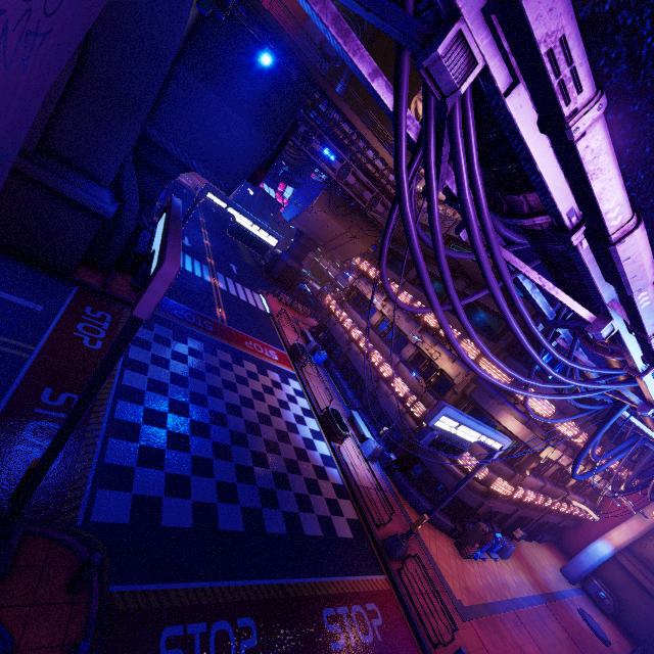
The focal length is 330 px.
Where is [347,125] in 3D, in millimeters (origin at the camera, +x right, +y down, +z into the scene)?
(2026, -19519, 31625)

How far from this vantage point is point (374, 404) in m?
24.2

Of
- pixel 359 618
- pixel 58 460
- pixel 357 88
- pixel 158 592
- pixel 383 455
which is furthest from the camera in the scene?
pixel 357 88

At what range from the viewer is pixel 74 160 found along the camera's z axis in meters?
14.0

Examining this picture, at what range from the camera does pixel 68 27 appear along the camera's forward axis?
10.9ft

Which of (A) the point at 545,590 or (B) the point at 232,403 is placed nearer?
(B) the point at 232,403

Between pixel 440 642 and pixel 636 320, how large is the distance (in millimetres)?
13667

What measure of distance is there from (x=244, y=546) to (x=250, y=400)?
782 cm

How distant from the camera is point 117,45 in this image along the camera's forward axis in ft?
40.3

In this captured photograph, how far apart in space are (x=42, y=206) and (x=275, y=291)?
27.1 meters

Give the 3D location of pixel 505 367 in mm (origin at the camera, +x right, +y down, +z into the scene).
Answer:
(3321, 752, 6090)

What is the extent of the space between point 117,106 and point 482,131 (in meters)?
16.1

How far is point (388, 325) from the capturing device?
26484 millimetres

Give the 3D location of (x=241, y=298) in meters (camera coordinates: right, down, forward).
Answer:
(-7.83, -2.58, 30.02)

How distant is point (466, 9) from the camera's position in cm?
227

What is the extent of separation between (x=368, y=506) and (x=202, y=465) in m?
8.75

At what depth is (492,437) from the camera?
12.2m

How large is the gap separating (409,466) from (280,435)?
8623 mm

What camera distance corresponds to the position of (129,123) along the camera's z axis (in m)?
14.0

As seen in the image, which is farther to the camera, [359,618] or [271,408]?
[271,408]

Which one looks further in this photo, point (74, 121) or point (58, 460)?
point (74, 121)

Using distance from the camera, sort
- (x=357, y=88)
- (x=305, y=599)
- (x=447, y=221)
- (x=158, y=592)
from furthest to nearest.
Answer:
(x=357, y=88) → (x=447, y=221) → (x=305, y=599) → (x=158, y=592)

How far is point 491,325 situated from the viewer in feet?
66.1
